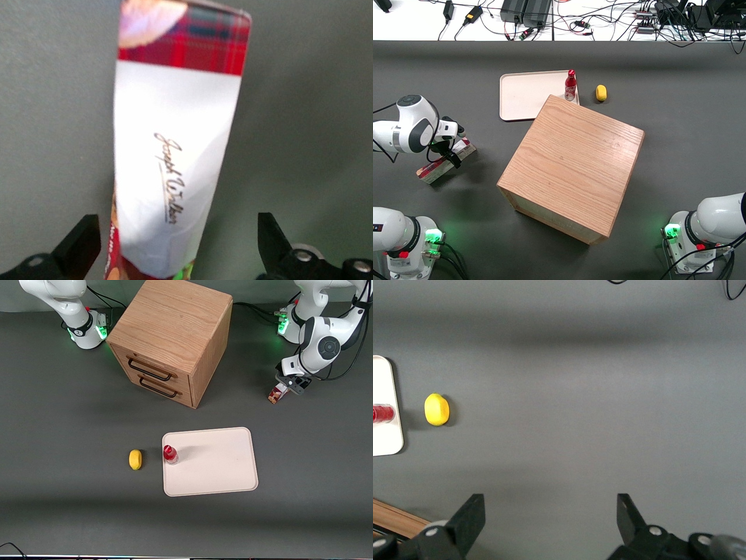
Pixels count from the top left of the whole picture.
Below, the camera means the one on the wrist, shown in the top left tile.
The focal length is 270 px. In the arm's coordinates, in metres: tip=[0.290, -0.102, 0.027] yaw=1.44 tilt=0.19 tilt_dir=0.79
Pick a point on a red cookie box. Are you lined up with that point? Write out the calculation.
Red cookie box: at (174, 166)
Going straight down, the gripper lands at: (173, 191)
Error right in the image ≈ -0.005 m
Error up in the image ≈ 0.060 m
Image right, in the arm's axes = (cos(yaw), sin(yaw)) = (cos(1.44), sin(1.44)) = (0.130, 0.991)
Image up, in the arm's axes = (-sin(yaw), cos(yaw)) = (-0.991, 0.130)
Move = error right × image right + error up × image up = -0.005 × (0.130, 0.991) + 0.060 × (-0.991, 0.130) = (-0.060, 0.003) m
Goal = tip + move = (0.290, -0.102) + (-0.060, 0.003) = (0.230, -0.099) m
Length of the move = √((-0.060)² + 0.003²) = 0.060 m
Lined up (within 0.02 m)? 0.060 ≥ 0.02, so no
